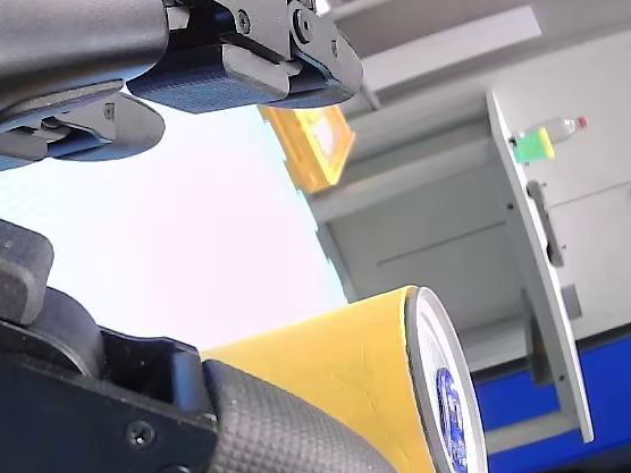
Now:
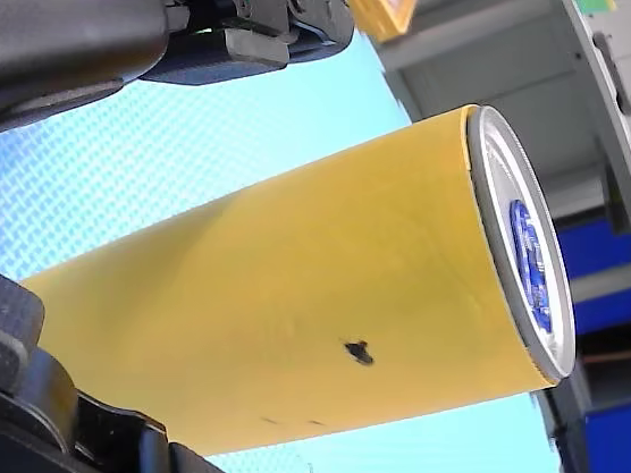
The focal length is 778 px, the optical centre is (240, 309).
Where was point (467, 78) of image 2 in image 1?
[394, 231]
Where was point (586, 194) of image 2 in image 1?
[508, 347]
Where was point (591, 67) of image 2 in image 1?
[523, 217]
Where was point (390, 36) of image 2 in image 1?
[321, 187]
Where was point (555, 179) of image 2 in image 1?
[477, 332]
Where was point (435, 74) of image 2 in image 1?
[362, 226]
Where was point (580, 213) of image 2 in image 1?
[502, 366]
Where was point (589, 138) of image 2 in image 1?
[515, 290]
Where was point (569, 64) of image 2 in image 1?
[499, 215]
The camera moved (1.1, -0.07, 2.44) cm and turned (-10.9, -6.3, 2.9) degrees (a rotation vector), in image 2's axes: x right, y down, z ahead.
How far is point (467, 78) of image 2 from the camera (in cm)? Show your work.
Same point in image 1: (394, 231)
Lens distortion: too large to triangulate
Estimated depth ≈ 236.4 cm
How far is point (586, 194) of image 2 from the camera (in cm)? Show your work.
Same point in image 1: (508, 347)
Lens distortion: too large to triangulate
Estimated depth ≈ 243.8 cm
